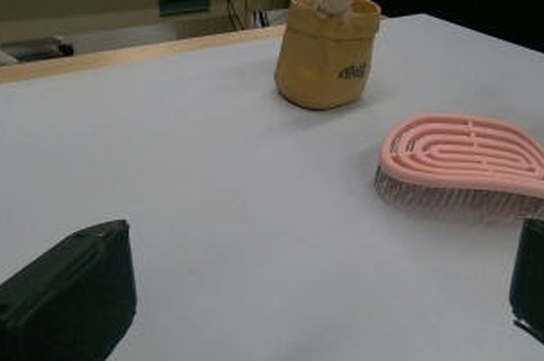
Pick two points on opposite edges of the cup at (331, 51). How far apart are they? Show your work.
Real span ≈ 7.5 cm
Opposite edges: (281, 41), (368, 60)
Apparent span = √((368 − 281)² + (60 − 41)²) = 89 px
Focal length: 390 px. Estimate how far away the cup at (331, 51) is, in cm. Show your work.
Distance = focal length × real span ÷ apparent span = 390 × 7.5 ÷ 89 = 32.9 cm
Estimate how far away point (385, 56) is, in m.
0.464
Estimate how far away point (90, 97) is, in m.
0.317
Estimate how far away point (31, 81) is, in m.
0.329
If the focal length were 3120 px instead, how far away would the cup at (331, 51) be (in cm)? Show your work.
Distance = focal length × real span ÷ apparent span = 3120 × 7.5 ÷ 89 = 262.9 cm
